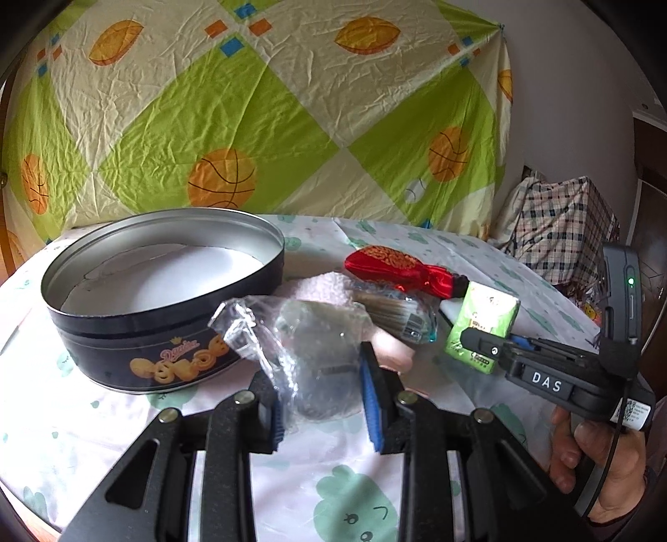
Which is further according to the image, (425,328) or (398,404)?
(425,328)

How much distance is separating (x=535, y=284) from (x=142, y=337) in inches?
26.02

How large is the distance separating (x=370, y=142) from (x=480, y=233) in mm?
436

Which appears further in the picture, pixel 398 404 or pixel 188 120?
pixel 188 120

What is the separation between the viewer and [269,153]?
1.481 feet

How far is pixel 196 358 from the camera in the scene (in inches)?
5.95

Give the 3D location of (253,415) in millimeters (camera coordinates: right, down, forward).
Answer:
(-24, 43, 74)

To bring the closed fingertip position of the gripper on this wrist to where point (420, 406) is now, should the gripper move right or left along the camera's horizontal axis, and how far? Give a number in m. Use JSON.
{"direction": "right", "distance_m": 0.031}

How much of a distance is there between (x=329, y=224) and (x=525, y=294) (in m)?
0.426

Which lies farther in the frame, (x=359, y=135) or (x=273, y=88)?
(x=359, y=135)

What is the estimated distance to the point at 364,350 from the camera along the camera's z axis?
109 mm

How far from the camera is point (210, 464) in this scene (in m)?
0.048

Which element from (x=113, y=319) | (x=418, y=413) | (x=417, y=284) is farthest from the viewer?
(x=417, y=284)

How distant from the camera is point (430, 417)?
0.067m

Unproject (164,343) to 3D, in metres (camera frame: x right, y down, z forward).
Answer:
(-0.099, 0.036, 0.131)

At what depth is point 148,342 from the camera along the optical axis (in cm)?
12.4

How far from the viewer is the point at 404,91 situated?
1.411ft

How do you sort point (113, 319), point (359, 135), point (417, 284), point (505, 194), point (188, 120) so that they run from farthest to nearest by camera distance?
point (505, 194)
point (359, 135)
point (188, 120)
point (417, 284)
point (113, 319)

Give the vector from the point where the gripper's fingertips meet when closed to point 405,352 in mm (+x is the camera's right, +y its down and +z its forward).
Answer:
(54, 11, 32)

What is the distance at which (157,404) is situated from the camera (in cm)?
13.4

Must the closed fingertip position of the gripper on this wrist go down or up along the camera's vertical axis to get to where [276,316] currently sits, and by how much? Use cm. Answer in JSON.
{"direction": "up", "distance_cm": 2.2}

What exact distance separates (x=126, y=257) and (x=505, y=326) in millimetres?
439

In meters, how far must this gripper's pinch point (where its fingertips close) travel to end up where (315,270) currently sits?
0.217

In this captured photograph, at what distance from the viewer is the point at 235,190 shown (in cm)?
48.0

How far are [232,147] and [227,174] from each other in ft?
0.189

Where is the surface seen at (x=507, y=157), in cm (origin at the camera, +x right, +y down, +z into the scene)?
(58.3, -40.8, 58.6)

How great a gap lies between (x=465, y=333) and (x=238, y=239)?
11.67 inches
